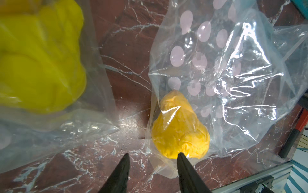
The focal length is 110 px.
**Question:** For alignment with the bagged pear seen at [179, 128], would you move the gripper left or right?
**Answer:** right

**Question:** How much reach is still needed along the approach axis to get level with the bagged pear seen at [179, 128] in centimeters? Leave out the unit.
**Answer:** 3.4

